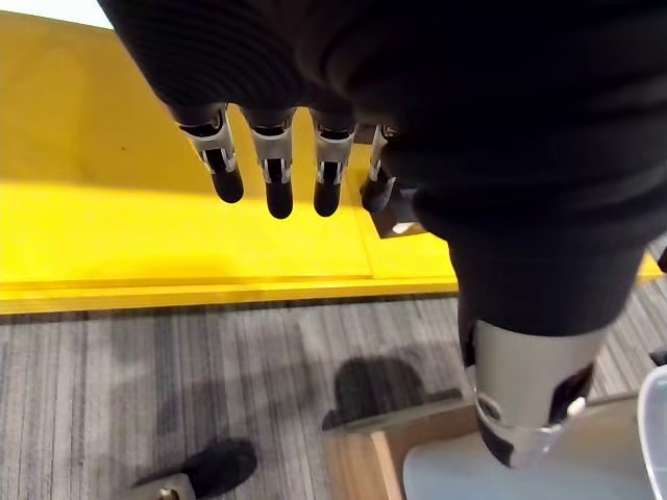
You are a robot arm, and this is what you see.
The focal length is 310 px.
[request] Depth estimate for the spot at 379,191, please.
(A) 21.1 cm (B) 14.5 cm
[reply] (B)
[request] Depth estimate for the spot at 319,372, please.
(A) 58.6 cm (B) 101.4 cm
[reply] (A)
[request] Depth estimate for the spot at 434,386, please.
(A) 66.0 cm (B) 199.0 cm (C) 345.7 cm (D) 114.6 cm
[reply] (A)
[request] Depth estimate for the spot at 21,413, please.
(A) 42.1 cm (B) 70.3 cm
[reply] (A)
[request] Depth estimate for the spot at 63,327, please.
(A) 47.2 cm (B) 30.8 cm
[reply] (A)
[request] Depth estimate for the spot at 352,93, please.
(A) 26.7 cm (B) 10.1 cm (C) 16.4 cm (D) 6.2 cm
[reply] (D)
